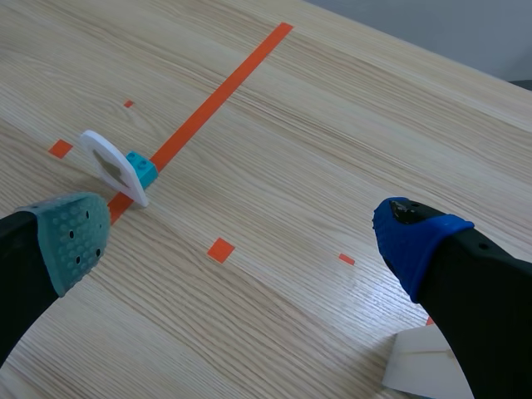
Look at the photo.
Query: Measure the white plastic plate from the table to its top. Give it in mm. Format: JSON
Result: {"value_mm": 80}
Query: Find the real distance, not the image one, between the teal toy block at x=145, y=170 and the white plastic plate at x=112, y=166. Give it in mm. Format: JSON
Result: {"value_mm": 37}
